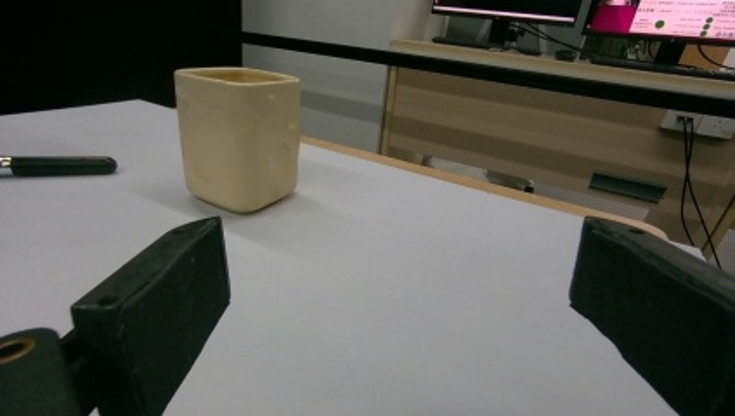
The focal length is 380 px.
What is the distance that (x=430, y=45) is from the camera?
1378 mm

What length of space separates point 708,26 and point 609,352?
5.377 feet

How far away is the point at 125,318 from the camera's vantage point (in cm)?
5.5

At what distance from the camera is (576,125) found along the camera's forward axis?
1.273 m

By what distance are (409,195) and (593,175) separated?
117.4cm

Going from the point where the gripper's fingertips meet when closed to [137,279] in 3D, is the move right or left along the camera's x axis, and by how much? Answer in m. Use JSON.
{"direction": "left", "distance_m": 0.047}

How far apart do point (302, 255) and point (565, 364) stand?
0.178 meters

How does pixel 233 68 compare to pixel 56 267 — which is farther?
pixel 233 68

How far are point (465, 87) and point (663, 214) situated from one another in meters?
0.791

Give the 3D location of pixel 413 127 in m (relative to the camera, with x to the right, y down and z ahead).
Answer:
(0.193, -0.330, 1.554)

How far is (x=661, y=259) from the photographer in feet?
0.232

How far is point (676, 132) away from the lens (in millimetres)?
1142

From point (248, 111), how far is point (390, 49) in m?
1.289

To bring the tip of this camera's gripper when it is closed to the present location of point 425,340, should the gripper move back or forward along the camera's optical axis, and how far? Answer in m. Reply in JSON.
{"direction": "forward", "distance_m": 0.098}

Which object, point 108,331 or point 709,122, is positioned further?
point 709,122

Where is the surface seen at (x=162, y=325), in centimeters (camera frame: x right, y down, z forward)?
(-3.5, 2.0, 6.4)

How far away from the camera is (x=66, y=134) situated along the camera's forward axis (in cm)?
46.1

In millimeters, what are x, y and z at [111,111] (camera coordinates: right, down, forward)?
(-391, -147, 574)

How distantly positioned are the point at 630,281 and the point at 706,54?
1.927 meters

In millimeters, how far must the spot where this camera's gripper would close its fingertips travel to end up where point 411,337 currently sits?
121

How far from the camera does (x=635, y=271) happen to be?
0.243 ft

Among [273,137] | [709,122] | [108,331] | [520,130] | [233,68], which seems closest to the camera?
[108,331]

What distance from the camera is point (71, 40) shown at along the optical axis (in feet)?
2.890

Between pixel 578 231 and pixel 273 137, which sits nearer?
pixel 273 137

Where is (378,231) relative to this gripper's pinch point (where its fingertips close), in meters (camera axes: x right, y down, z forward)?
(0.001, 0.014, 0.207)

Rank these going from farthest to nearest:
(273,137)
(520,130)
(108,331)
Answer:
1. (520,130)
2. (273,137)
3. (108,331)

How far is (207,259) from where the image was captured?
3.14 inches
